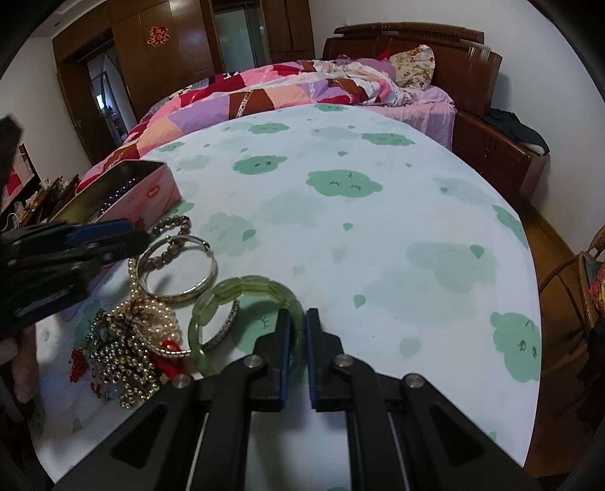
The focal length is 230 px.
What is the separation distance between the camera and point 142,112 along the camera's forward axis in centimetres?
212.3

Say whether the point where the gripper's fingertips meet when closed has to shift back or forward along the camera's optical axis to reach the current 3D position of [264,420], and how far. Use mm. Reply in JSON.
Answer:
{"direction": "back", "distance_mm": 40}

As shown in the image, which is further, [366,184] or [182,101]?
[182,101]

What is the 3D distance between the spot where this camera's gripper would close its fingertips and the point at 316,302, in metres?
0.02

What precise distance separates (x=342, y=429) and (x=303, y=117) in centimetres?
39.6

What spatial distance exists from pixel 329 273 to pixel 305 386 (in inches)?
2.75

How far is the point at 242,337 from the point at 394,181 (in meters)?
0.18

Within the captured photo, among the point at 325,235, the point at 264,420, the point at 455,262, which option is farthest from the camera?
the point at 325,235

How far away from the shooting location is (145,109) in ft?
6.90

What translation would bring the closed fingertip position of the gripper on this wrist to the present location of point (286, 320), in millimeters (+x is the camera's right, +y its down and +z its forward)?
(-5, -7, -24)

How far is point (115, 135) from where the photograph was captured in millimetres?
2728

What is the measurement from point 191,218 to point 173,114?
0.83 meters

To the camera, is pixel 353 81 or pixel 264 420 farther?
pixel 353 81

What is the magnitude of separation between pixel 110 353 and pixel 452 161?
1.164ft

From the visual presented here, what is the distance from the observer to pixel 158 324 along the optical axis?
127mm

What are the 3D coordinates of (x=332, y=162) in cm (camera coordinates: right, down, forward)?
(4.0, -10.0, 22.8)

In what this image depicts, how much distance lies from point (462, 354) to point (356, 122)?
32.9cm

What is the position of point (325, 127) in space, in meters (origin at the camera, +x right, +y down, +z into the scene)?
(0.044, -0.188, 0.294)

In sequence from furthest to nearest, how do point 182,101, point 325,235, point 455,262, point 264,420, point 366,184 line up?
point 182,101, point 366,184, point 325,235, point 455,262, point 264,420

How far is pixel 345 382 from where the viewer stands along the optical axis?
0.07m

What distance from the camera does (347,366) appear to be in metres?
0.07

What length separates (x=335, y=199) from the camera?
18.8cm

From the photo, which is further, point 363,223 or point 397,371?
point 363,223

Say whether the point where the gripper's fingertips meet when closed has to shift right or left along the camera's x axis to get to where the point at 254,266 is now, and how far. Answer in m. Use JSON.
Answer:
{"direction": "left", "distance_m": 0.029}

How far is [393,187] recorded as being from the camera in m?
0.19

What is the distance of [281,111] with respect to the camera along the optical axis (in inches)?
14.54

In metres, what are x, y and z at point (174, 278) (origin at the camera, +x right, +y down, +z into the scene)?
(-0.091, 0.016, 0.158)
